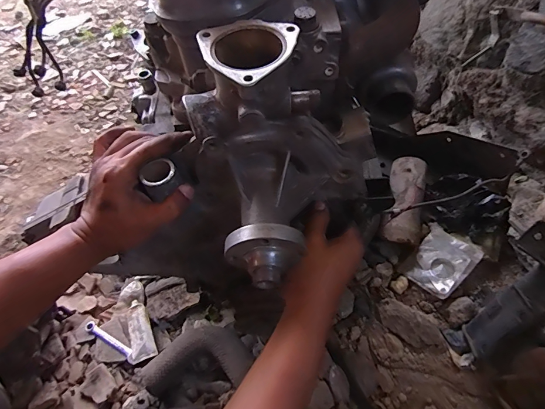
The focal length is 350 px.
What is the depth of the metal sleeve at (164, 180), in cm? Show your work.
Edges: (143, 192), (175, 165)
Real size across the view: about 3.9 cm
Apparent size = sqrt((175 - 143)^2 + (192 - 165)^2) = 42 px
Depth = focal length * real size / apparent size = 350 * 3.9 / 42 = 32.5 cm
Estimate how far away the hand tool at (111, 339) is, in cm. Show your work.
Edges: (86, 323), (130, 355)
Real size across the view: about 10.7 cm
Apparent size = sqrt((130 - 86)^2 + (355 - 323)^2) = 54 px
Depth = focal length * real size / apparent size = 350 * 10.7 / 54 = 69.4 cm
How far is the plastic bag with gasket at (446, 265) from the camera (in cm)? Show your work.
Edges: (467, 237), (427, 291)
Real size across the view: about 14.1 cm
Apparent size = sqrt((467 - 427)^2 + (291 - 237)^2) = 67 px
Depth = focal length * real size / apparent size = 350 * 14.1 / 67 = 73.7 cm
